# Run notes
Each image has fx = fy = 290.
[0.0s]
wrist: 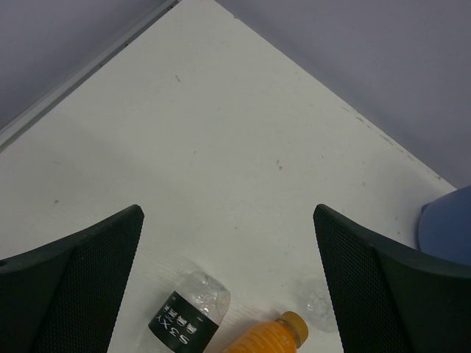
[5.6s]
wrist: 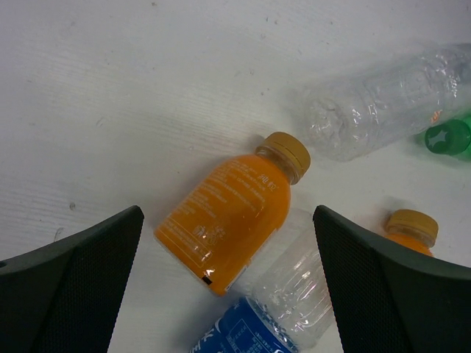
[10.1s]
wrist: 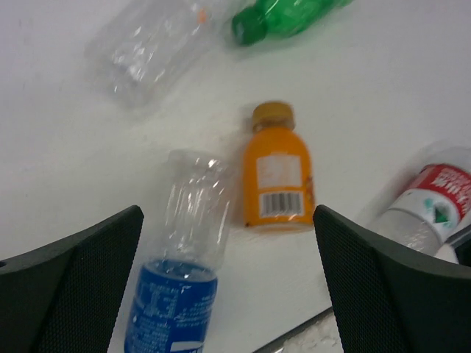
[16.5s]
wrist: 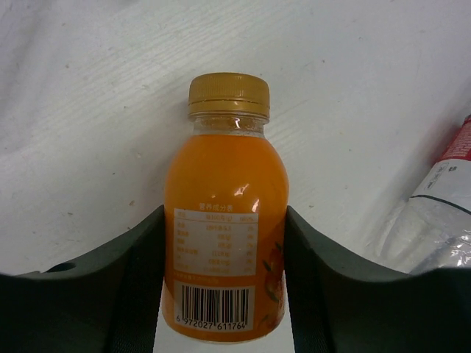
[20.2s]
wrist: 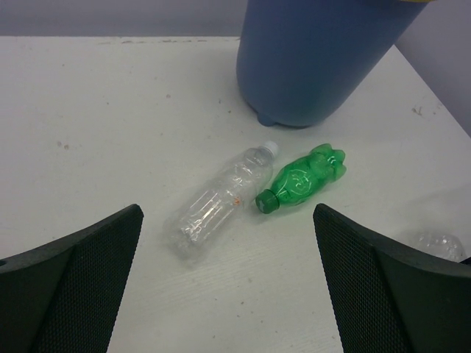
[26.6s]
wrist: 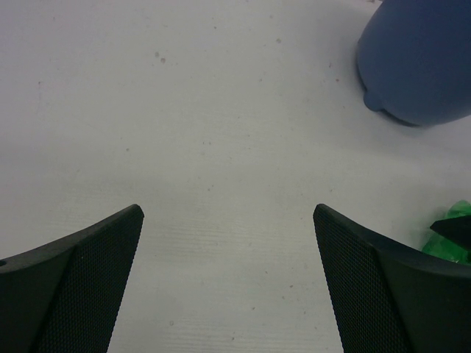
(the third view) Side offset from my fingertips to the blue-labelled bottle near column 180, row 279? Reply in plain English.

Measured sideways from the fingers, the position of the blue-labelled bottle near column 180, row 279 is 3.4 cm to the left.

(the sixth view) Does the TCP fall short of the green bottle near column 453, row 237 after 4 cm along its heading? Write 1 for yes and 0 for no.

1

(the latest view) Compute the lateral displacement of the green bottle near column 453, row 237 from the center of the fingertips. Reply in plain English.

The side-to-side move that centers the gripper on the green bottle near column 453, row 237 is 25.9 cm to the right.

